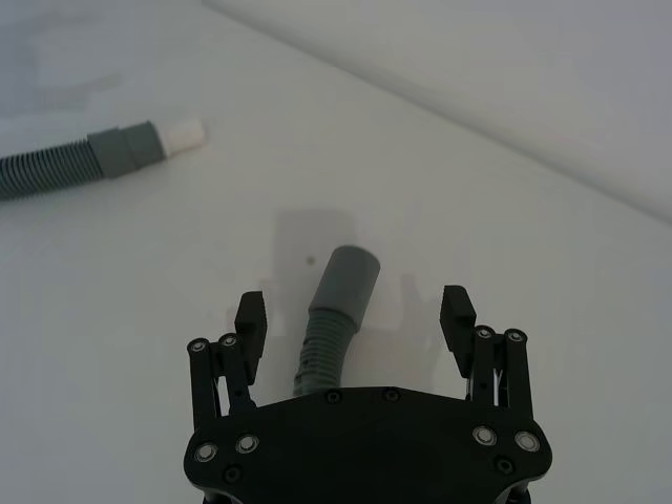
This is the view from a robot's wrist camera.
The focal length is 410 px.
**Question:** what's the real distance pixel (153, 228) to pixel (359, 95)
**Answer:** about 18.6 cm

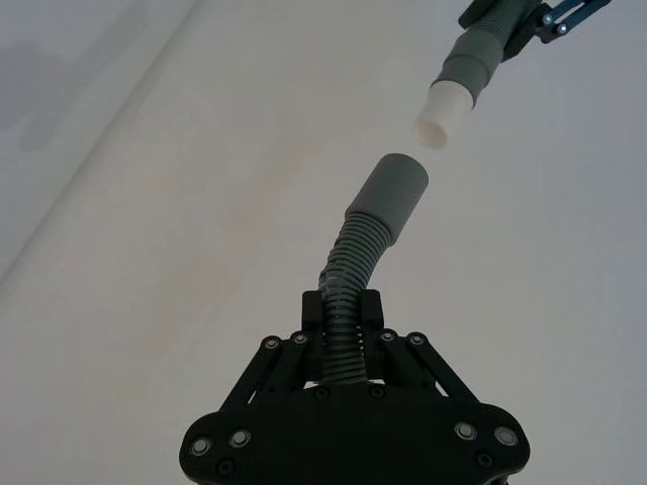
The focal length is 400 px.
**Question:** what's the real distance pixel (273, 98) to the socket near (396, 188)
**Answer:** about 29.0 cm

